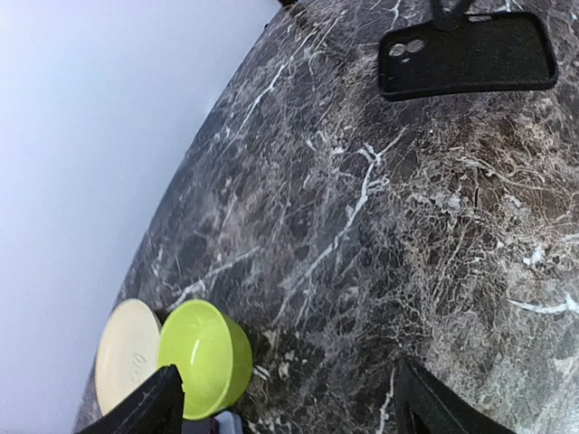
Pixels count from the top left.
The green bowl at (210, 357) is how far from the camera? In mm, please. 290
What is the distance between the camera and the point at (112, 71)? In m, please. 0.438
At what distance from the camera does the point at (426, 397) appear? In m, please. 0.067
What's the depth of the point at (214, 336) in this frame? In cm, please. 29.8
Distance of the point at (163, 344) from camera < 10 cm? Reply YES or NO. NO
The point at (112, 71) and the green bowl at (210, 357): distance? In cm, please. 47.4
